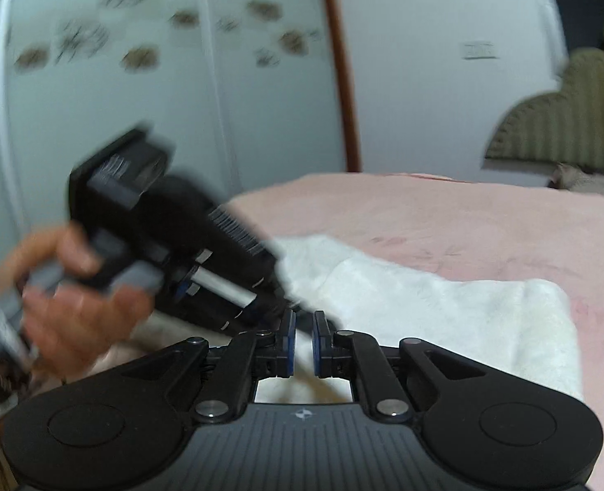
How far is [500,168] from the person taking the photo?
113.6 cm

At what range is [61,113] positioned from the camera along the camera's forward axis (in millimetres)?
632

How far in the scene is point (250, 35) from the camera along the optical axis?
3.484 feet

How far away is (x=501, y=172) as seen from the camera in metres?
1.135

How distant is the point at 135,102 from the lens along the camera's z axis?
0.801 metres

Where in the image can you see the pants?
(451, 299)

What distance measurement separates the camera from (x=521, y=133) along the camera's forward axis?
986 millimetres

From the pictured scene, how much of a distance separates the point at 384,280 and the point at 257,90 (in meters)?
1.119

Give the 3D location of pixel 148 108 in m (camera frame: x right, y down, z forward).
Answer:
(-0.497, -0.445, 0.837)

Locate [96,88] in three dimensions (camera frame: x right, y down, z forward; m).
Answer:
(-0.629, -0.483, 0.694)

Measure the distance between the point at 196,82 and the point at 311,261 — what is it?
3.018 feet

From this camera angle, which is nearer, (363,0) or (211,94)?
(211,94)

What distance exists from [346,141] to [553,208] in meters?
1.269

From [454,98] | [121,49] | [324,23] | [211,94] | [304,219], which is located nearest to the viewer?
[304,219]

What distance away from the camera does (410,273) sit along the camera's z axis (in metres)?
0.307

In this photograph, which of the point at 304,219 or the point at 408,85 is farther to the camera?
the point at 408,85

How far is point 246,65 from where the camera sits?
1.083 metres

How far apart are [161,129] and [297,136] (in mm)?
669
